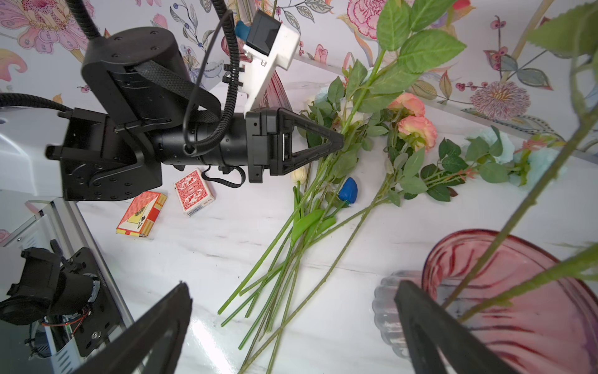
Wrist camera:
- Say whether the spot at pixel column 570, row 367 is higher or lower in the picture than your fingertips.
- In the picture, the spot at pixel column 570, row 367 appears lower than the fingertips.
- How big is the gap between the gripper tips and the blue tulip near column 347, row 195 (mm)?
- I'd put it at 311 millimeters.
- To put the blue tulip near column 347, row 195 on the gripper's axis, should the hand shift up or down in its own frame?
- The gripper should go down.
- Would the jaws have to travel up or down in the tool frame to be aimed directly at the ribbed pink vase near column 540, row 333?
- The gripper should go down.
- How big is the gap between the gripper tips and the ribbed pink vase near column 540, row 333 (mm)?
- I'd put it at 182 millimeters.
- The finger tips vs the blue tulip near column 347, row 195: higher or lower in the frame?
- In the frame, the finger tips appear lower than the blue tulip near column 347, row 195.
